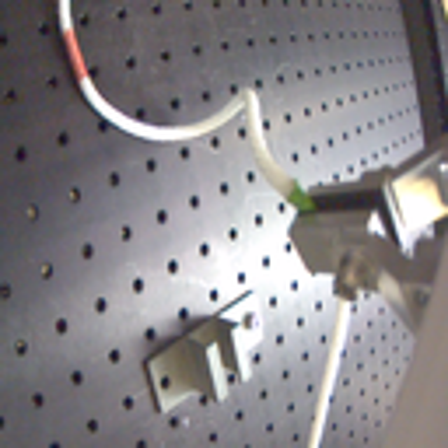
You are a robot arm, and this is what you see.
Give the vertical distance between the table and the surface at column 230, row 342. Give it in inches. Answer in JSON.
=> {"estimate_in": 1.0}
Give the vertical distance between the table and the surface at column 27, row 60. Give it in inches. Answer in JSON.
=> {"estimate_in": 0.0}
